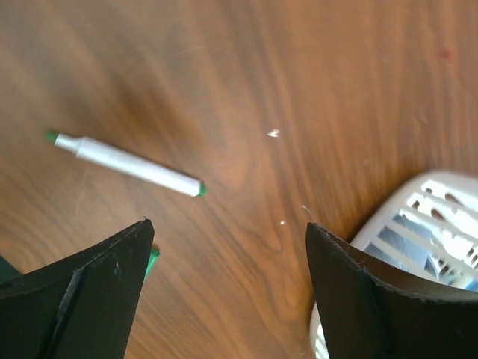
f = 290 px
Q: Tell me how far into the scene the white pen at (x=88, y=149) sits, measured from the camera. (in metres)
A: 0.189
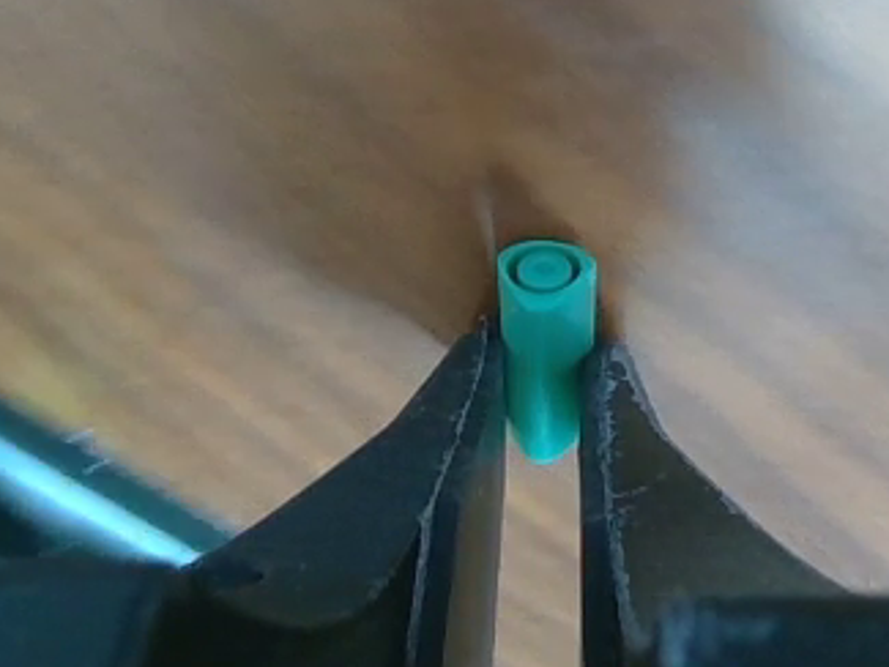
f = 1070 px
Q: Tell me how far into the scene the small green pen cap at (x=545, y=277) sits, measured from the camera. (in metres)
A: 0.136
